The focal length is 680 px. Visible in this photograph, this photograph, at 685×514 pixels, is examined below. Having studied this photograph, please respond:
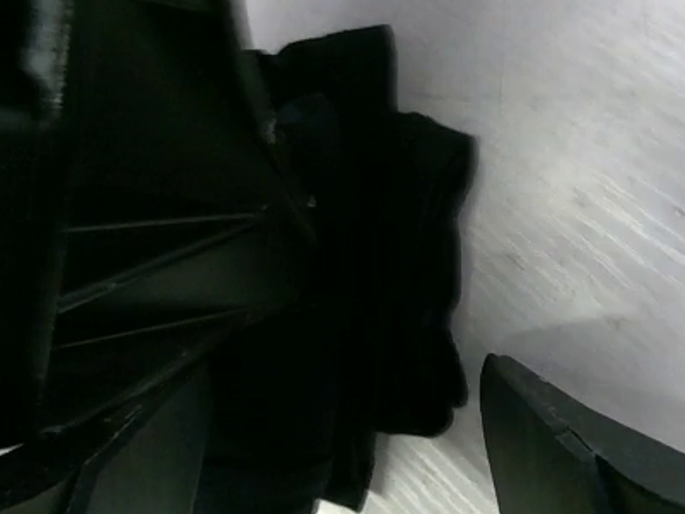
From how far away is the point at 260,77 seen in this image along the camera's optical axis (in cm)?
16.5

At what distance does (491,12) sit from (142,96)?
78 millimetres

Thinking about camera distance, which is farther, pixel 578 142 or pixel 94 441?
pixel 578 142

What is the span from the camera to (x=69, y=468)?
8.2 centimetres

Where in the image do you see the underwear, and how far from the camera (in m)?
(393, 258), 0.151 m

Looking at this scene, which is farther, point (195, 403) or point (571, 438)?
point (195, 403)

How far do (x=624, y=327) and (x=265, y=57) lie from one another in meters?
0.103

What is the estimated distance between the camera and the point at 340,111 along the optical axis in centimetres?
15.3

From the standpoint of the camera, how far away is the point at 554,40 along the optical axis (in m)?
0.129

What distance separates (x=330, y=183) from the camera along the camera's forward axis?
5.84 inches

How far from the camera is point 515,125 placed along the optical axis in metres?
0.137

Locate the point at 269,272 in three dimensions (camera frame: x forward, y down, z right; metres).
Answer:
(0.133, 0.003, -0.014)

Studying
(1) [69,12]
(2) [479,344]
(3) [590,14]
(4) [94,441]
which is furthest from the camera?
(2) [479,344]

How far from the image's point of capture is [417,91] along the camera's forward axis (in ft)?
0.488

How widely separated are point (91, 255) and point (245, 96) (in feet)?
0.105

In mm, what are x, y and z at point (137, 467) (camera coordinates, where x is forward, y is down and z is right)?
(99, 31, -30)

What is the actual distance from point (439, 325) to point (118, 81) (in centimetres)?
9.3

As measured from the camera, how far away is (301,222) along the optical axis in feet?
0.440
